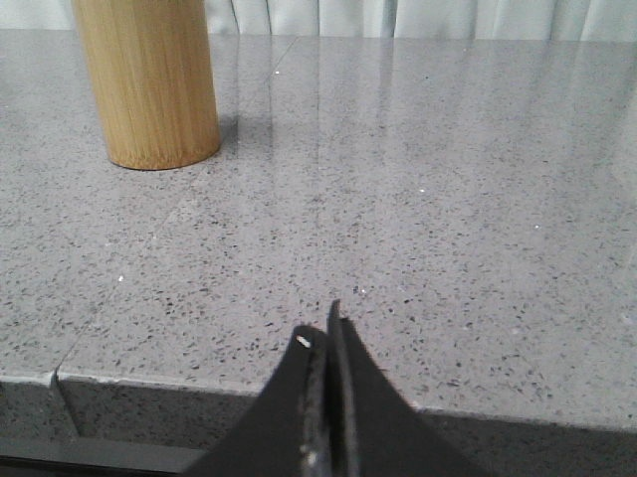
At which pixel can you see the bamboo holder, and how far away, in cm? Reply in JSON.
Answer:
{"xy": [150, 80], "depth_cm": 30.5}

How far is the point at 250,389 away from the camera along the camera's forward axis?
17.9 cm

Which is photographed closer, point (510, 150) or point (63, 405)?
point (63, 405)

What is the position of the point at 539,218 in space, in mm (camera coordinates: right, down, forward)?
(128, -5, 281)

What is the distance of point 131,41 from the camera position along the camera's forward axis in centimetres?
29.2

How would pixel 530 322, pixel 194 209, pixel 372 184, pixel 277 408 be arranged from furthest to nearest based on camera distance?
pixel 372 184
pixel 194 209
pixel 530 322
pixel 277 408

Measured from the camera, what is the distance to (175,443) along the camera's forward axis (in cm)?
19.4

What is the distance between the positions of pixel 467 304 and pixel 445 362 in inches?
1.48

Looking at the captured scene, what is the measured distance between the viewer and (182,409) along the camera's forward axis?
0.607 feet

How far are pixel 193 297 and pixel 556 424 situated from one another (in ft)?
0.50

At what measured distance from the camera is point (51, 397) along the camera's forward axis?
18.5 cm

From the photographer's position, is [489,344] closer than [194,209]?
Yes

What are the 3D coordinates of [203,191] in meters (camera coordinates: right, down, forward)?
(-0.071, -0.023, 0.310)

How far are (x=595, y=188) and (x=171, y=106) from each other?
0.901 ft

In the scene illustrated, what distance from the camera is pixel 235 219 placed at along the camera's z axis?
0.922 feet

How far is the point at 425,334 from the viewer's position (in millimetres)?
203

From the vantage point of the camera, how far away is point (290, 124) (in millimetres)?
413

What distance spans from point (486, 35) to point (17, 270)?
666 mm
